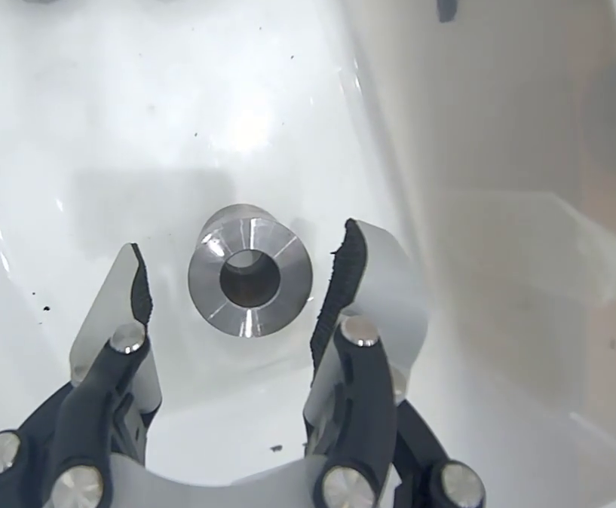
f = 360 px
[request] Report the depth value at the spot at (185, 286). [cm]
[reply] Depth: 15.3 centimetres.
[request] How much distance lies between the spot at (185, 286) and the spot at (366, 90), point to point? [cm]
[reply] Best guess: 11.1 centimetres.
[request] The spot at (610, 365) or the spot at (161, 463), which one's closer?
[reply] Should be the spot at (610, 365).
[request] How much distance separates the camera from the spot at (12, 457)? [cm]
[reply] About 5.8 centimetres.
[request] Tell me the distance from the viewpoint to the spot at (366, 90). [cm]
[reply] 14.8 centimetres from the camera.
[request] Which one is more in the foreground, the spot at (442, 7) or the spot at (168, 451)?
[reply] That would be the spot at (442, 7).
